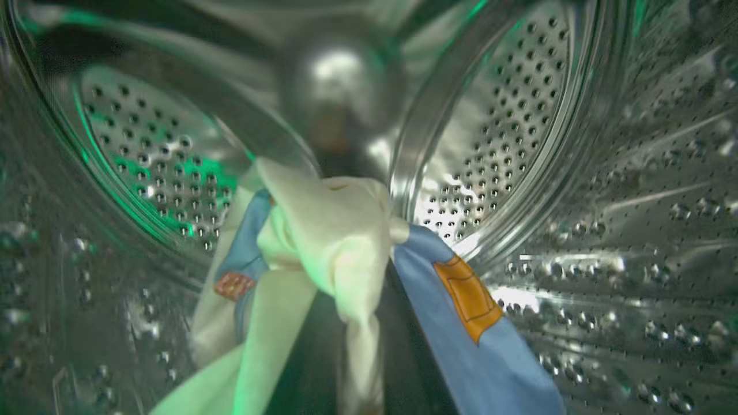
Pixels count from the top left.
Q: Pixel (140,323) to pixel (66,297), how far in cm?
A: Approximately 5.8 centimeters
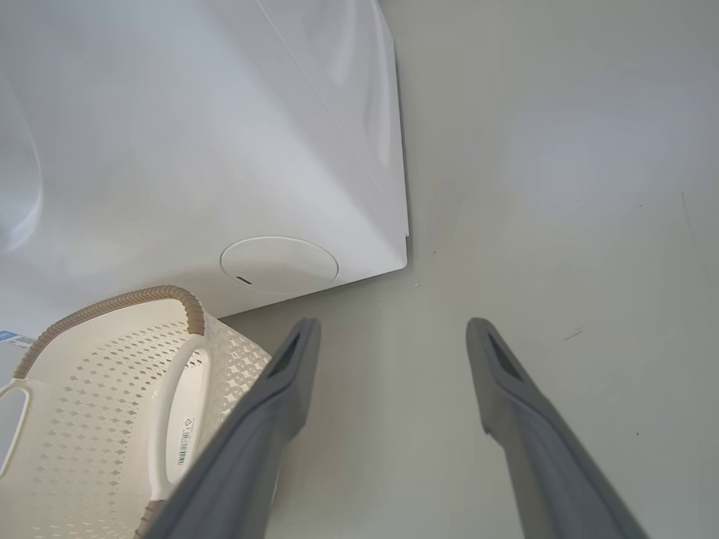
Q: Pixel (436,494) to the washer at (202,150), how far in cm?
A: Approximately 27.6 centimeters
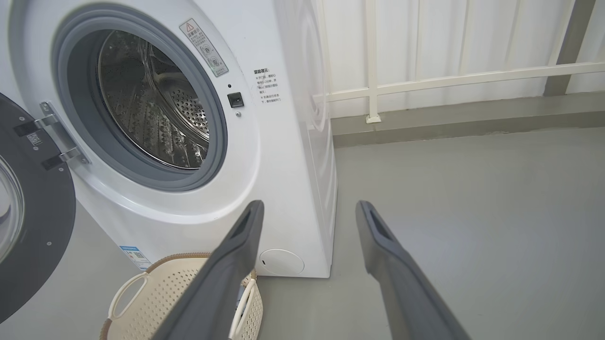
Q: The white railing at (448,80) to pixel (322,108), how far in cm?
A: Approximately 73.6 centimeters
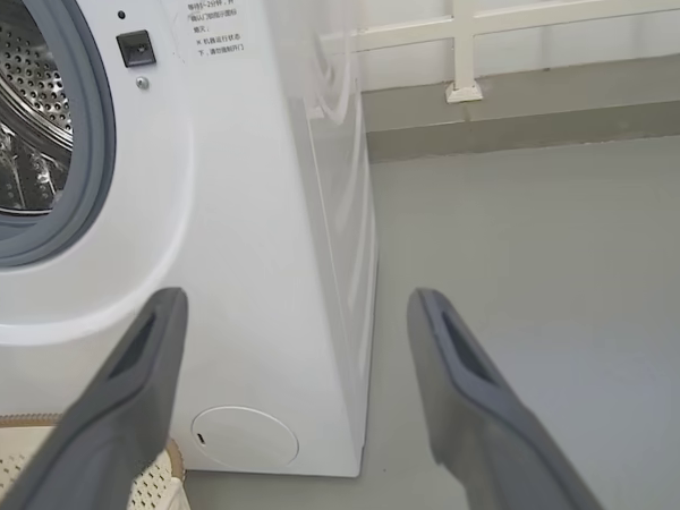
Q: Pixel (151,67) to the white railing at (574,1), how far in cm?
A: Approximately 89.7 centimeters
